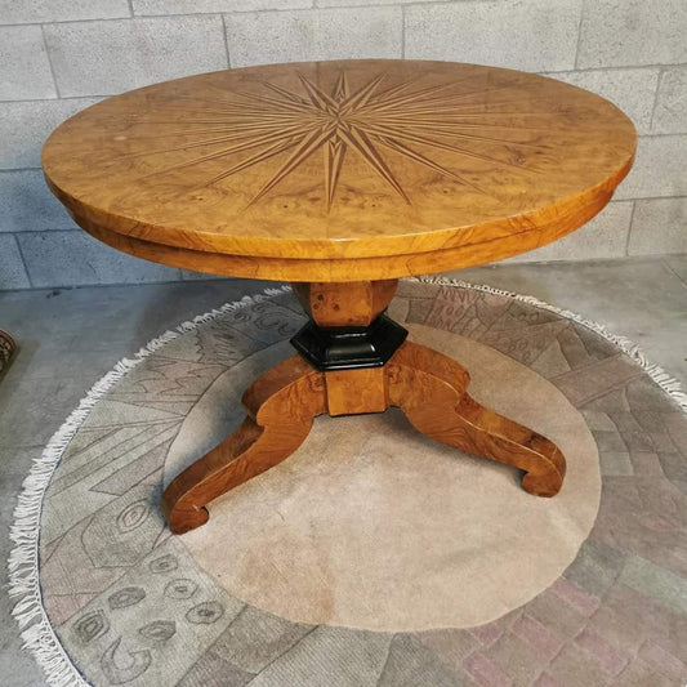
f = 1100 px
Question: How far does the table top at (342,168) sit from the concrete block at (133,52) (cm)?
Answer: My estimate is 108.1 centimeters.

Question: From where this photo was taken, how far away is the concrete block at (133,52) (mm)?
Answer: I'd estimate 2700 millimeters.

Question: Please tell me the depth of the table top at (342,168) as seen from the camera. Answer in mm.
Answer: Roughly 1849 millimeters from the viewpoint.

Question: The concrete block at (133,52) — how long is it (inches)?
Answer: It's 16.7 inches long.

